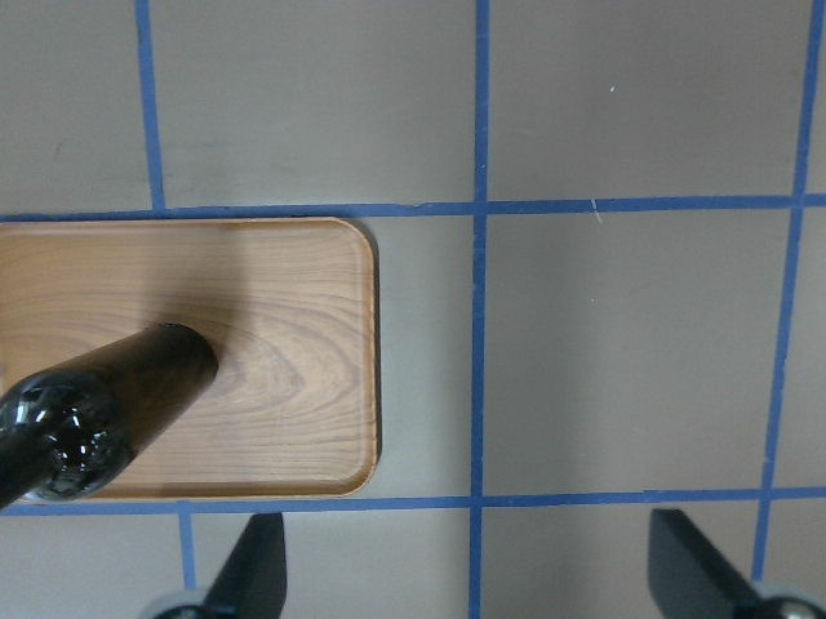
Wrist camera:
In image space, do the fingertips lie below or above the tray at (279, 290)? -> below
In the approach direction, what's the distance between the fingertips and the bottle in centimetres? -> 13.9cm
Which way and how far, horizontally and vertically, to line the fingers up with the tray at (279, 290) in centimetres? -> left 12.1cm / up 3.9cm
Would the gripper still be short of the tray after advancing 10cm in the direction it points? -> yes
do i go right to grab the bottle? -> no
